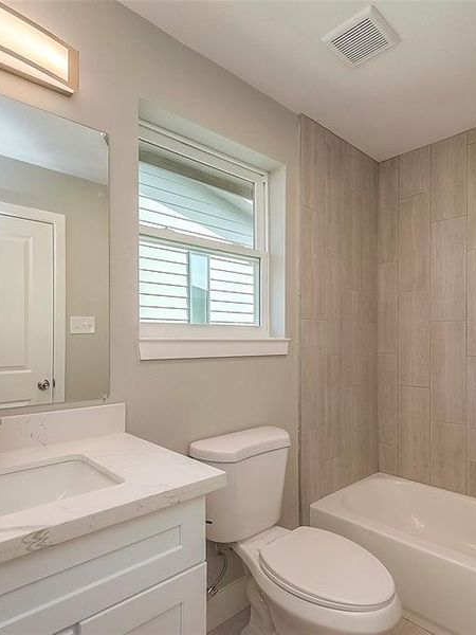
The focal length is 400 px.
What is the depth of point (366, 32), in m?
1.529
